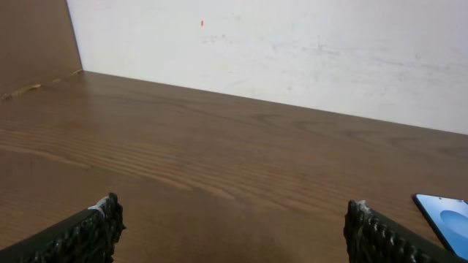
Query: Looking down the gripper's axis, how far ahead of the tips is the phone at [444, 210]? Round it.
Result: approx. 7 in
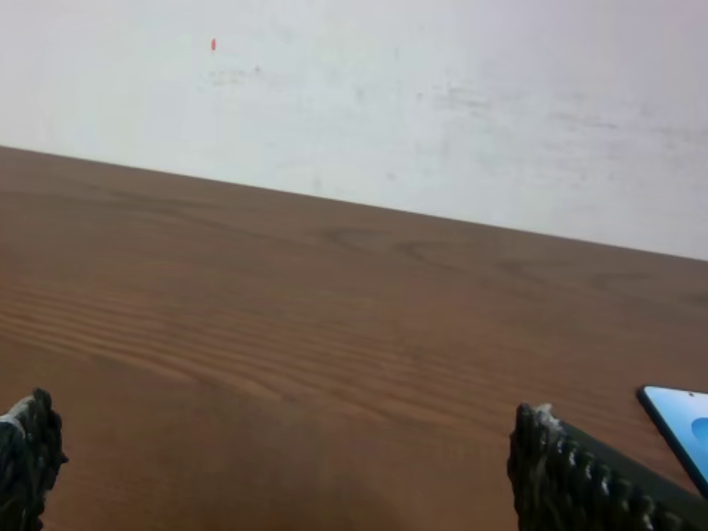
Query: Looking down the gripper's axis, how far ahead of the tips is the phone at [707, 425]? Round it.
Result: approx. 7 in
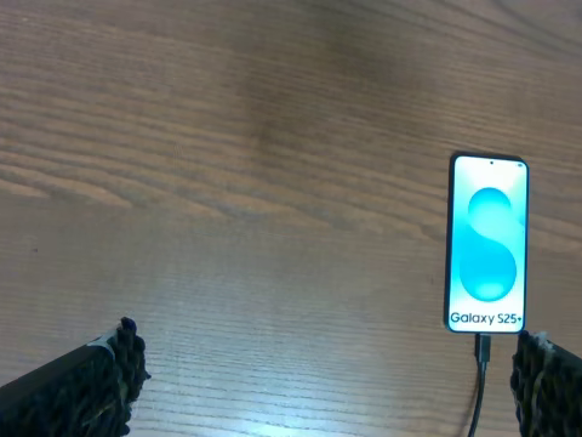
Query: Looking down the gripper's axis, how far ahead of the tips is the phone at [489, 176]? Round it.
Result: approx. 10 in
